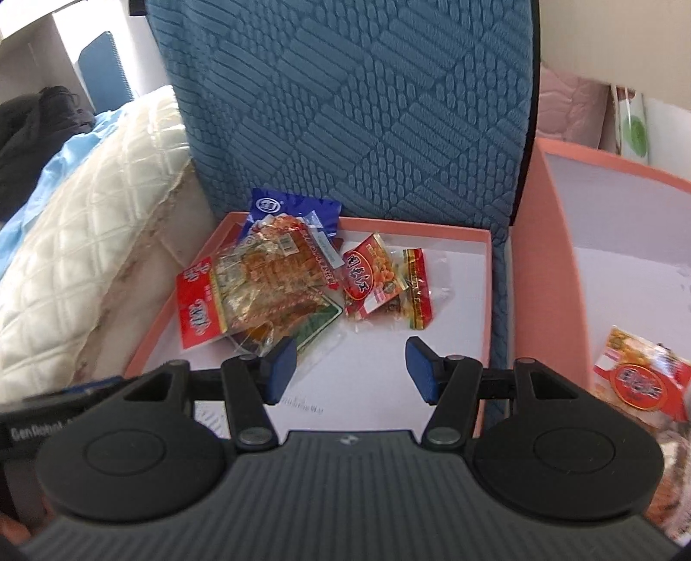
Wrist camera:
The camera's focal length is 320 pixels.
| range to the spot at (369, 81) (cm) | 23.5 |
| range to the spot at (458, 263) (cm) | 29.8 |
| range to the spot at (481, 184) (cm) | 27.3 |
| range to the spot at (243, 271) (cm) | 29.8 |
